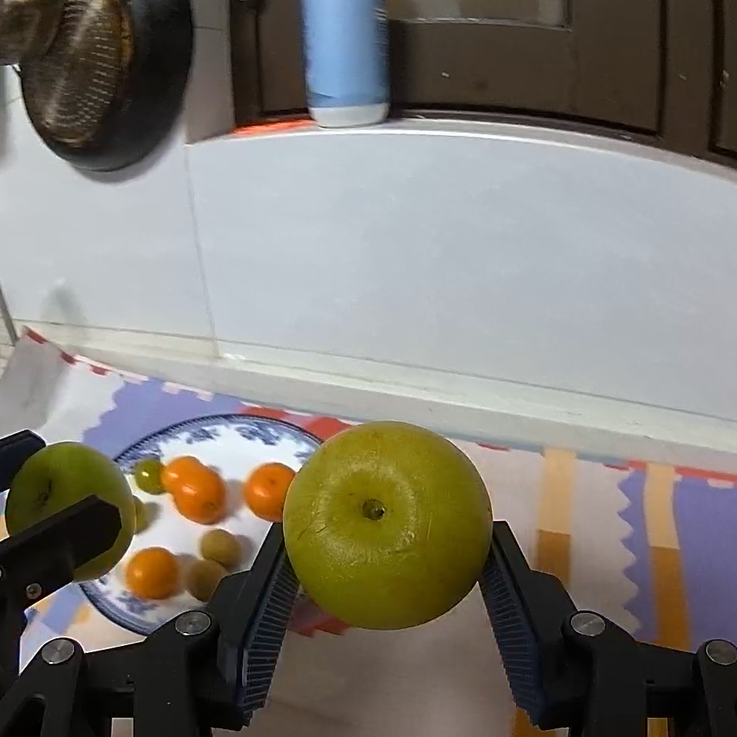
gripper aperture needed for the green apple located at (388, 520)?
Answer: Roughly 0.044 metres.
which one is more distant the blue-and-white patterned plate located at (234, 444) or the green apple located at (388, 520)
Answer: The farther one is the blue-and-white patterned plate.
